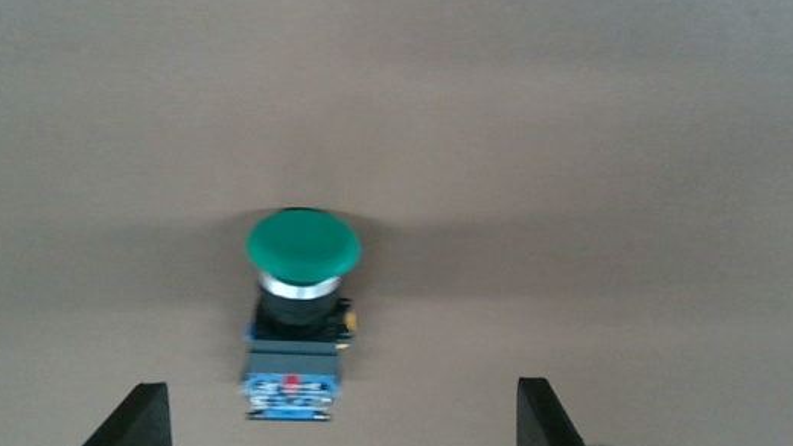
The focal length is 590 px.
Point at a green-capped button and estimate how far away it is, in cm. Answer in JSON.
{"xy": [303, 247], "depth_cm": 20.2}
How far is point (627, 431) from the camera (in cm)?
28.4
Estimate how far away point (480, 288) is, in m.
0.24
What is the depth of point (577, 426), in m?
0.28
